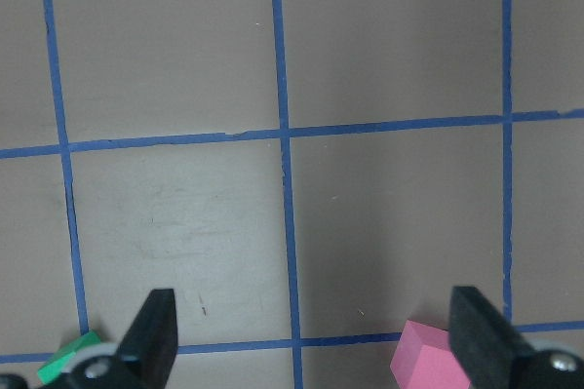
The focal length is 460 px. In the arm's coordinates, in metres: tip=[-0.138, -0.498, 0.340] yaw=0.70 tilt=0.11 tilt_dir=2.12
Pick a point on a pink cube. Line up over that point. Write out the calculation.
Pink cube: pixel (431, 377)
Going straight down, the gripper lands at: (292, 192)
Error right in the picture ≈ 0.135 m
Error up in the picture ≈ -0.181 m
Picture right, in the arm's axes = (cos(yaw), sin(yaw)) = (cos(0.70), sin(0.70)) = (0.765, 0.644)
Picture up, in the arm's axes = (-sin(yaw), cos(yaw)) = (-0.644, 0.765)
Move = error right · picture right + error up · picture up = 0.135 · (0.765, 0.644) + (-0.181) · (-0.644, 0.765) = (0.220, -0.052) m
New position = tip + move = (-0.138, -0.498) + (0.220, -0.052) = (0.082, -0.550) m
Distance to move = √(0.220² + (-0.052)²) = 0.226 m
Lined up before moving (within 0.02 m)? 0.226 ≥ 0.02, so no
